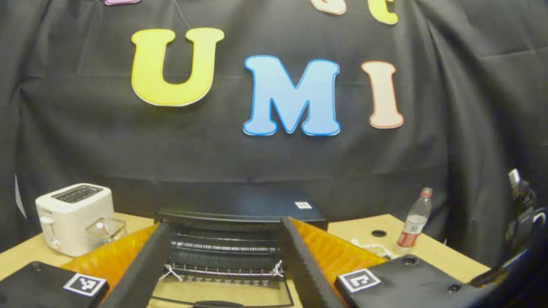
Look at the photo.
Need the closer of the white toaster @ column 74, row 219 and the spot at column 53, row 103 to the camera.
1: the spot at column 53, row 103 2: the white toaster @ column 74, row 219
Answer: 2
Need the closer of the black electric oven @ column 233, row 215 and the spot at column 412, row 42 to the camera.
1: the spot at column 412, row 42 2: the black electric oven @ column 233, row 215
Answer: 2
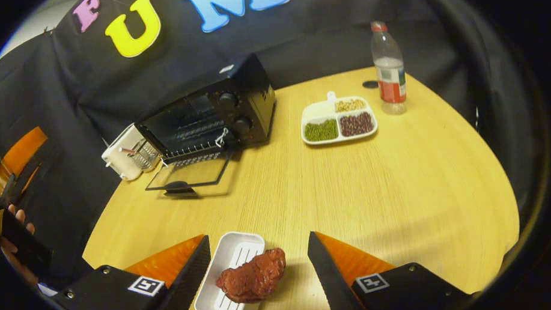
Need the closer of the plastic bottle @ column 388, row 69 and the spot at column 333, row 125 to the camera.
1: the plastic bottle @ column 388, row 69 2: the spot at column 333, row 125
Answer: 1
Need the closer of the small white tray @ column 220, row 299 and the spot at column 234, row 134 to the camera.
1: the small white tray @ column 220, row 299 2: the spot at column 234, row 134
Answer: 1
